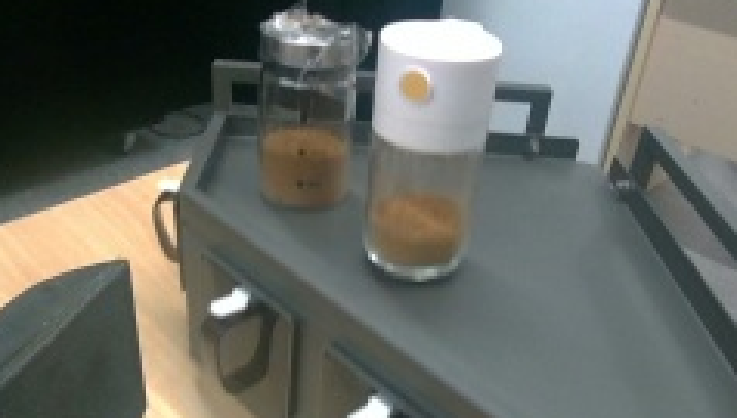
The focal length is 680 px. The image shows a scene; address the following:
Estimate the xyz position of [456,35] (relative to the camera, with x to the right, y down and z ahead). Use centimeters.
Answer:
(4.4, -8.5, 33.4)

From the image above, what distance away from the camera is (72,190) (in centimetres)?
184.3

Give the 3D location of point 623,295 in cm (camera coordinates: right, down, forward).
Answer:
(14.5, 4.9, 37.6)

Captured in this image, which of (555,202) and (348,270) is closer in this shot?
(348,270)

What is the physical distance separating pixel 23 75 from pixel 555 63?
1.374 meters

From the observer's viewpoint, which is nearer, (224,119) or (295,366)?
(295,366)

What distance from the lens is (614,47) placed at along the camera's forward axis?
1.742 metres

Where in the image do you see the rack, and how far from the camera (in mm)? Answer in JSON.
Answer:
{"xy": [577, 317], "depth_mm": 357}

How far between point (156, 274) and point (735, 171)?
230.1cm

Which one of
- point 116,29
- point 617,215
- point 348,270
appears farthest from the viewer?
point 116,29

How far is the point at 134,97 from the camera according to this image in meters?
1.930

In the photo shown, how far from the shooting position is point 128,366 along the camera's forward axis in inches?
3.61

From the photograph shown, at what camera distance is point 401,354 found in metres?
0.295

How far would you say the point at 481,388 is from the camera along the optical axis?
0.272m

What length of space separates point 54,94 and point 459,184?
166.0cm

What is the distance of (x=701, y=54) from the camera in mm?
1595

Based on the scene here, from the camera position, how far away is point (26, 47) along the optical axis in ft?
5.409

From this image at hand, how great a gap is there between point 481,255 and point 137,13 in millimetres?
1680
